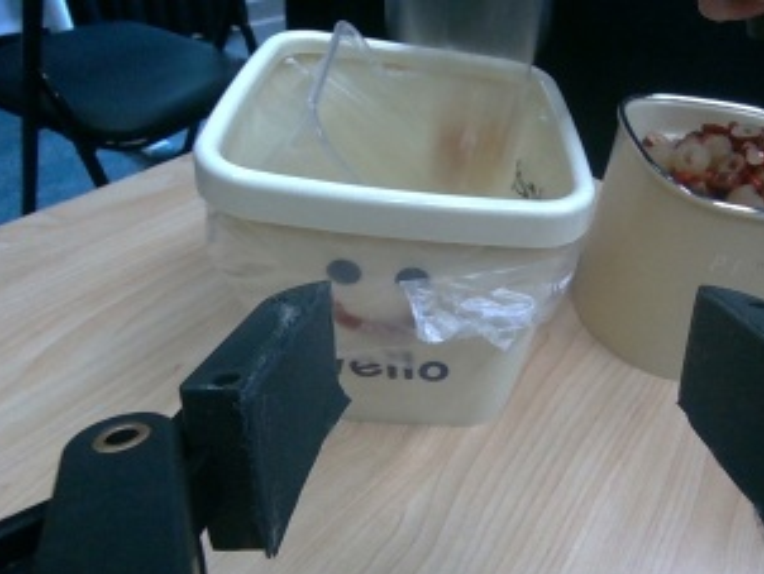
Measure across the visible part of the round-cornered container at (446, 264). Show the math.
Real span ≈ 14.4 cm
Edges: (209, 205), (573, 265)
Apparent span = √((573 - 209)² + (265 - 205)²) = 369 px
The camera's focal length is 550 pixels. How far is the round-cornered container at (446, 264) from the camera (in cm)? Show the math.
Distance from the camera = focal length · real span / apparent span = 550 · 14.4 / 369 = 21.5 cm
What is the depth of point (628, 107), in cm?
34.2
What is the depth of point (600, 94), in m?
1.253
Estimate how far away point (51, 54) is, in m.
0.933
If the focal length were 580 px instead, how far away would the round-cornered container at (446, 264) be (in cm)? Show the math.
Distance from the camera = focal length · real span / apparent span = 580 · 14.4 / 369 = 22.6 cm
